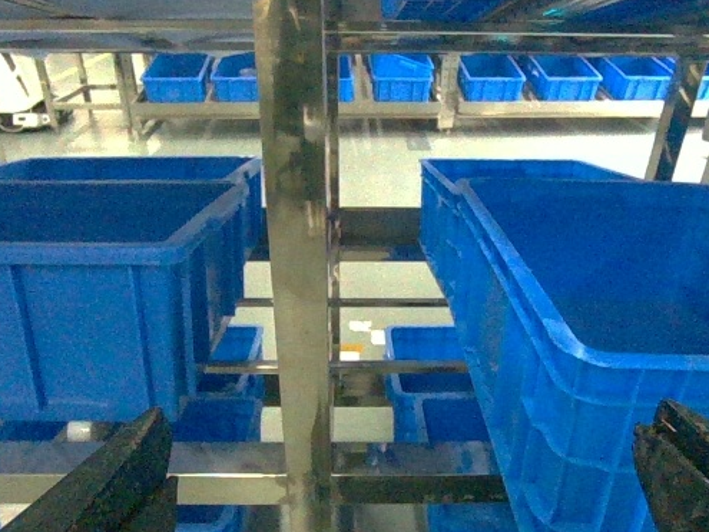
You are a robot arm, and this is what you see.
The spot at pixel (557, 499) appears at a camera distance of 36.1 cm.
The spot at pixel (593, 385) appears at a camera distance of 32.1 cm.
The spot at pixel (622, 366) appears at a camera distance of 31.0 cm.
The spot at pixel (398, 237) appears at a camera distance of 113.5 cm.
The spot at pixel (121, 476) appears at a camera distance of 7.9 cm.
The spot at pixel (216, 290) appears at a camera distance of 65.1 cm.
